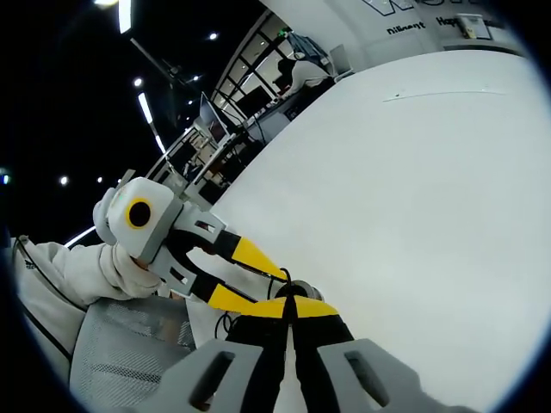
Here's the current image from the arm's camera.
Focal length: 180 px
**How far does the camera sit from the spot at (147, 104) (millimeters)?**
2043 millimeters

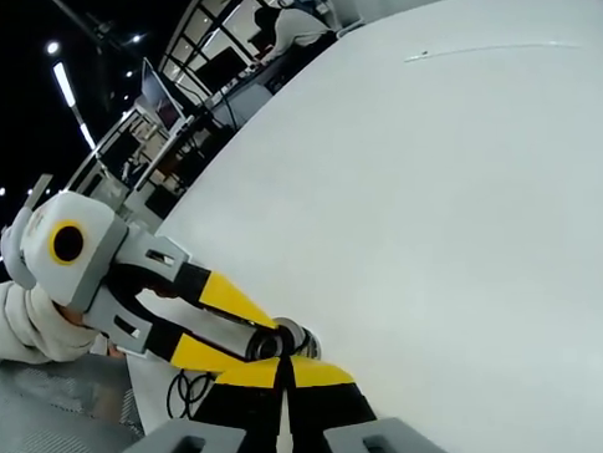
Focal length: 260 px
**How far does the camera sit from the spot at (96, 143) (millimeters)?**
4160 millimeters

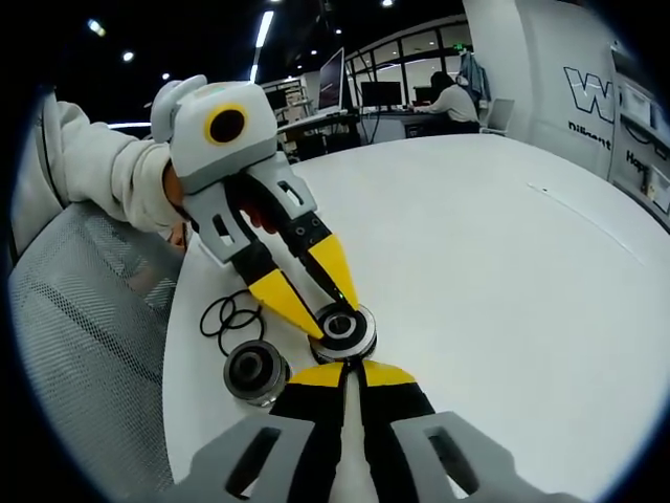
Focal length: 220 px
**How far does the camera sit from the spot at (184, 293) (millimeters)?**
200 millimeters

